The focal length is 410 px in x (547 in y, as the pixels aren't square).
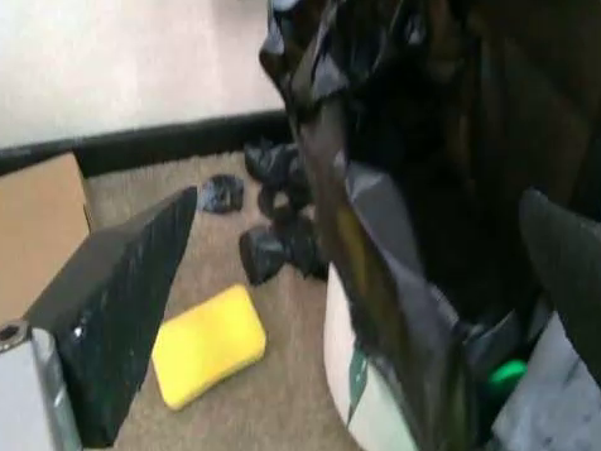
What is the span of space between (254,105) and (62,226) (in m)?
0.264

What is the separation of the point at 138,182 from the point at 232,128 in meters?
0.142

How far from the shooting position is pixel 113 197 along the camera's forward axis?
564 mm

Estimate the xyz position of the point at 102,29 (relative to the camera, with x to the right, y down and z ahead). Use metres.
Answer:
(-0.220, -0.164, 0.461)

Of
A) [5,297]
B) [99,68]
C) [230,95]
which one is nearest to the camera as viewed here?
[5,297]

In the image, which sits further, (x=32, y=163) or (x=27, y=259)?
(x=32, y=163)

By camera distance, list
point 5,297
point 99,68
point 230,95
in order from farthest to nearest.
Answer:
point 230,95 > point 99,68 > point 5,297

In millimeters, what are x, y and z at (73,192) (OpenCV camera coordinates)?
(-263, -29, 489)

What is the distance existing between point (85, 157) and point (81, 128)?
33 mm

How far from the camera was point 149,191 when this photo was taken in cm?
57.4

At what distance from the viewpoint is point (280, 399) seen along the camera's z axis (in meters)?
0.457

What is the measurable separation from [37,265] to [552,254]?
1.579 feet

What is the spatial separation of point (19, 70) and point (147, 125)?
144 millimetres

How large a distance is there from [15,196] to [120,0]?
20.6cm

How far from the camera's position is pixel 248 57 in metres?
0.534

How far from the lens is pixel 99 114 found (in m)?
0.526

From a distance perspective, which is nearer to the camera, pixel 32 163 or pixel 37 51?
pixel 37 51

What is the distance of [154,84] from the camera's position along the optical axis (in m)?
0.521

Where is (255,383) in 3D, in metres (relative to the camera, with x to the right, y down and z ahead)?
(-0.048, 0.131, 0.463)

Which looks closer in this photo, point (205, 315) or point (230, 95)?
point (205, 315)

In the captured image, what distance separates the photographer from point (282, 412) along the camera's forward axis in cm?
45.2

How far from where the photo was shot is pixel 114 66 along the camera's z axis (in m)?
0.491

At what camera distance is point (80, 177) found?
1.645ft
